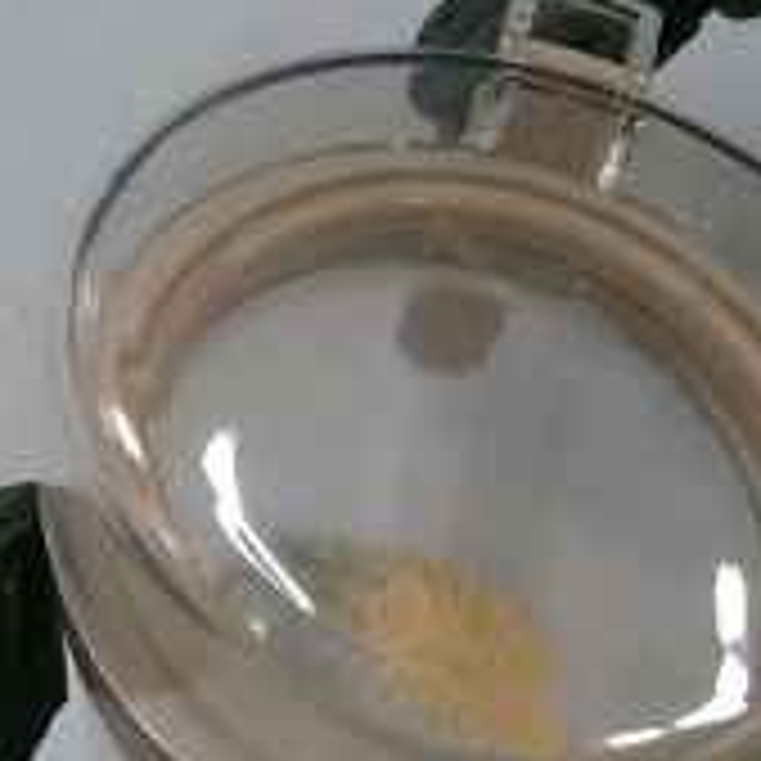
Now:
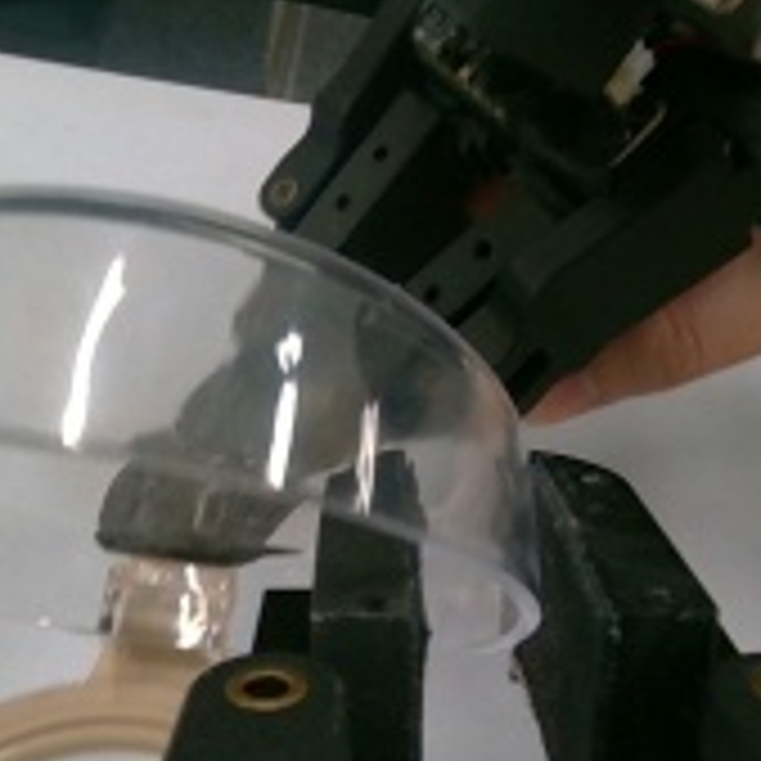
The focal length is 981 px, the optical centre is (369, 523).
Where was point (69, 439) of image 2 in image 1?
moved
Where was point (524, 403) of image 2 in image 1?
out of view
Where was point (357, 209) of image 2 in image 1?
out of view
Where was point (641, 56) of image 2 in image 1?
out of view
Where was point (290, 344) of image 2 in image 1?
out of view
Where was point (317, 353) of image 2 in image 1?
out of view
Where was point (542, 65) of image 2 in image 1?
out of view
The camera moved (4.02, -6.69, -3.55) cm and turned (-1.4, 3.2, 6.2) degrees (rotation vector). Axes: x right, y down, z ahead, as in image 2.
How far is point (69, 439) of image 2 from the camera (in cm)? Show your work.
Match in image 1: it moved, so can't triangulate
Estimated depth ≈ 7.5 cm
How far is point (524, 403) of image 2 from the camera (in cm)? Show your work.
Match in image 1: out of view, so can't triangulate
Estimated depth ≈ 16.2 cm
